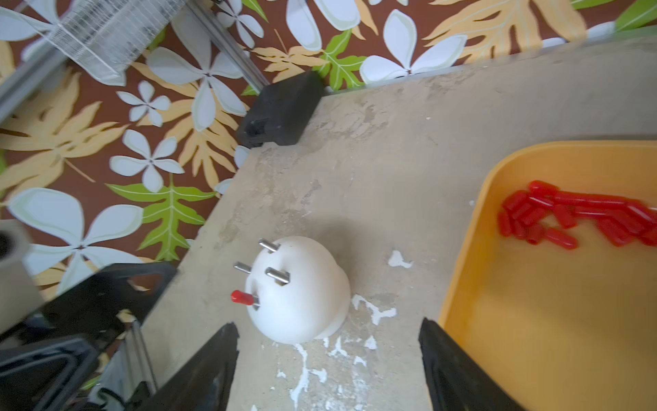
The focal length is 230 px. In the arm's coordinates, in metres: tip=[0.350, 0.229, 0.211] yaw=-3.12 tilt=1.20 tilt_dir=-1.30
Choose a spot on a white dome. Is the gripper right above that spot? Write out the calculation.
White dome: at (309, 306)
Where the gripper would land: (436, 373)
Gap right in the image ~ -0.090 m
Gap up in the image ~ 0.050 m
Image right, in the arm's axes = (cos(yaw), sin(yaw)) = (cos(-3.12), sin(-3.12)) = (-1.000, -0.022)
Image up, in the arm's axes = (-sin(yaw), cos(yaw)) = (0.022, -1.000)
Move = gap right * image right + gap up * image up = -0.090 * (-1.000, -0.022) + 0.050 * (0.022, -1.000) = (0.091, -0.048) m
Target = tip + move = (0.350, 0.229) + (0.091, -0.048) = (0.441, 0.181) m
Distance to move = sqrt(0.091**2 + (-0.048)**2) = 0.103 m
Lined up (within 0.02 m)? 0.103 >= 0.02, so no
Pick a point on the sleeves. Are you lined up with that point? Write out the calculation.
Sleeves: at (569, 216)
Where the gripper would land: (436, 373)
Gap right in the image ~ 0.151 m
Gap up in the image ~ 0.107 m
Image right, in the arm's axes = (cos(yaw), sin(yaw)) = (cos(-3.12), sin(-3.12)) = (-1.000, -0.022)
Image up, in the arm's axes = (-sin(yaw), cos(yaw)) = (0.022, -1.000)
Move = gap right * image right + gap up * image up = 0.151 * (-1.000, -0.022) + 0.107 * (0.022, -1.000) = (-0.149, -0.110) m
Target = tip + move = (0.350, 0.229) + (-0.149, -0.110) = (0.201, 0.119) m
Distance to move = sqrt((-0.149)**2 + (-0.110)**2) = 0.185 m
Lined up (within 0.02 m)? 0.185 >= 0.02, so no
